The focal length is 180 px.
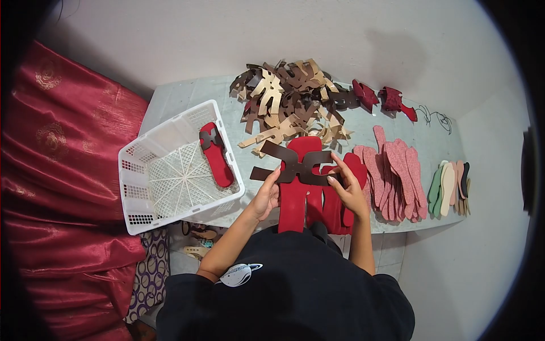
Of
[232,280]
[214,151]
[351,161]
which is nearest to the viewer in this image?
[232,280]

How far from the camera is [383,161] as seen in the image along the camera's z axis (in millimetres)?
600

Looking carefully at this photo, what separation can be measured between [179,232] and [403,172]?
1.59 metres

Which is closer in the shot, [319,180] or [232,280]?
[232,280]

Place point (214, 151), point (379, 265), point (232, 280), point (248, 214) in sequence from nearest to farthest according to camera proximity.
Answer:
point (232, 280) → point (248, 214) → point (214, 151) → point (379, 265)

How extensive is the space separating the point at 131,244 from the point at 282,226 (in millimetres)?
897

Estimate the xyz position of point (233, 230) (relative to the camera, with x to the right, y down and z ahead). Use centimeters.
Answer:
(-7.0, 12.3, 34.3)

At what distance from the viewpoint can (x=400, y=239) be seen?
1161 millimetres

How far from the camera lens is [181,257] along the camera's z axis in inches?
48.47

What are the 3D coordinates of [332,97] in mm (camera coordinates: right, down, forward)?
(264, -300, 629)

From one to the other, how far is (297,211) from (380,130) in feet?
1.92

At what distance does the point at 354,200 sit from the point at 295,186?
13.2 centimetres

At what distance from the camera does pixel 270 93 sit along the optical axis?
1.984 ft

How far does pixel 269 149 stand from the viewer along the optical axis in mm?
360

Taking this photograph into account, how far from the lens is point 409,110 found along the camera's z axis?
2.145ft

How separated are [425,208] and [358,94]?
0.59 meters

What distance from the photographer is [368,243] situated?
0.33 metres

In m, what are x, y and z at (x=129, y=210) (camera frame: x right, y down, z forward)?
(-0.521, 0.146, 0.493)

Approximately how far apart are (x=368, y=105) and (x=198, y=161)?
0.77 m

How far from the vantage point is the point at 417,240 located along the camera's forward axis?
1017 mm

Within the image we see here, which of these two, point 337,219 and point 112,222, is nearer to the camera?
point 337,219

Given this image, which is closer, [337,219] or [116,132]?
[337,219]

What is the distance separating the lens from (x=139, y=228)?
0.46 meters
